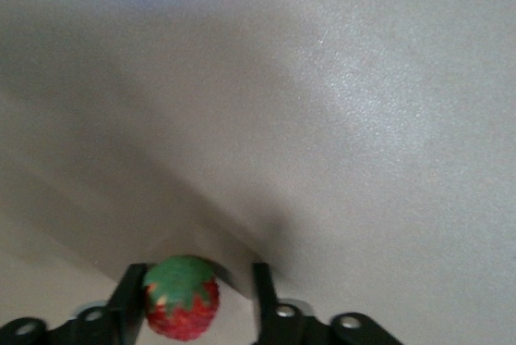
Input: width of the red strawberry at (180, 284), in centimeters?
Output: About 2.9 centimeters across.
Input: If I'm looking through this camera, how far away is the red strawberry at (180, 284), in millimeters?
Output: It's about 140 millimeters away.
